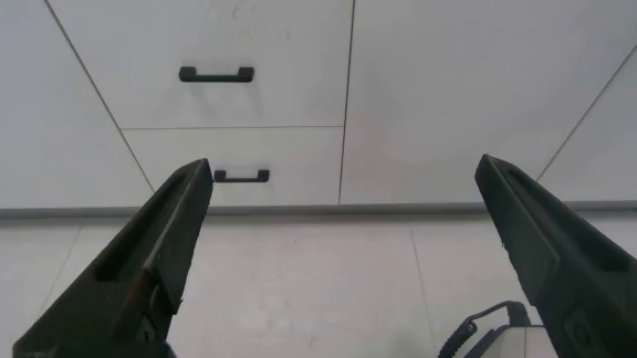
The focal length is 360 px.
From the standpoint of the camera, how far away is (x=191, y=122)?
1.916 ft

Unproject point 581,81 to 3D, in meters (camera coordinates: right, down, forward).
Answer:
(0.402, -0.150, 0.554)

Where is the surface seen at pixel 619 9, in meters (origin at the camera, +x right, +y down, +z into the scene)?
(0.389, -0.219, 0.468)

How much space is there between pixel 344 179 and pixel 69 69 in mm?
475

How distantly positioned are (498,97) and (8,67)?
0.711 meters

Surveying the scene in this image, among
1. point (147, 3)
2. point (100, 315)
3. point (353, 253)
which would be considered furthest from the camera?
point (353, 253)

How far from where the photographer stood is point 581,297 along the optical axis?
0.256 feet

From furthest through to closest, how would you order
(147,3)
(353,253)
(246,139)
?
(353,253), (246,139), (147,3)

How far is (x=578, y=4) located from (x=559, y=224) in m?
0.511

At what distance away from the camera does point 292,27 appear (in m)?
0.469

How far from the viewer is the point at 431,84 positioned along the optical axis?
54.5 cm

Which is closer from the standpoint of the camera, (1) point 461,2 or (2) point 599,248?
(2) point 599,248

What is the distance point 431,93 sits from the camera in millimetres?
558

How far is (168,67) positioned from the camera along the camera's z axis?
0.508 m

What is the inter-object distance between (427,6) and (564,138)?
0.392 m

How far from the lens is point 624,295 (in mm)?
71

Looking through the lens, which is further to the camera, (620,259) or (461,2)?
(461,2)

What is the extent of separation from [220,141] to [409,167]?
35.0 cm

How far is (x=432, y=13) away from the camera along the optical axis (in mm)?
462

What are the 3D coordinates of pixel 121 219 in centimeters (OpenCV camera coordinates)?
(-47.7, 9.8, 87.1)

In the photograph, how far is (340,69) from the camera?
51.9 centimetres

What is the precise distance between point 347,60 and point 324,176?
25.3cm
